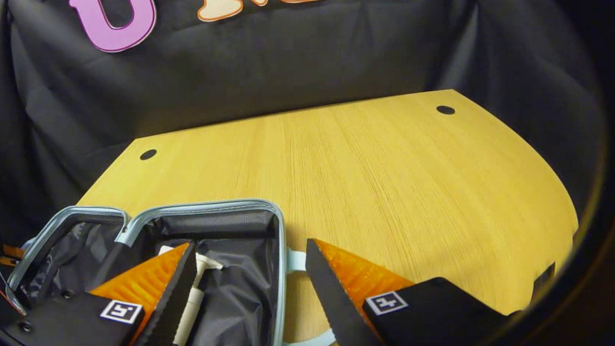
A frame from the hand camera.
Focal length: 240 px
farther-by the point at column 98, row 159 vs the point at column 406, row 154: 4.8 inches
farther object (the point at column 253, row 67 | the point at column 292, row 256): the point at column 253, row 67
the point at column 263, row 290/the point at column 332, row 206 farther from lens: the point at column 332, row 206
